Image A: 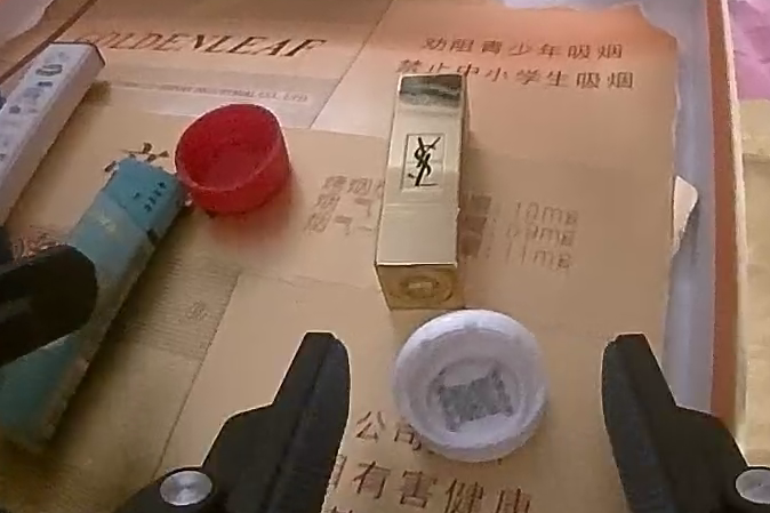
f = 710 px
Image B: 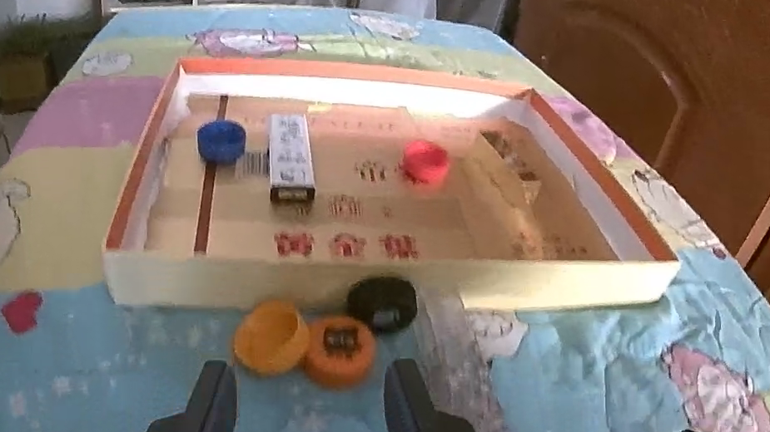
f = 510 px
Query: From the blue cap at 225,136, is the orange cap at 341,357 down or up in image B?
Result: down
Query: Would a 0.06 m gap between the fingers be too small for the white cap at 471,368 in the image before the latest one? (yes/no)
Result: no
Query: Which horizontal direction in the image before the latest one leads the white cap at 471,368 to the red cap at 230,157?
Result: left
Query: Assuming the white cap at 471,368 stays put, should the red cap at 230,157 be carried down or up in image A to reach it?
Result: down
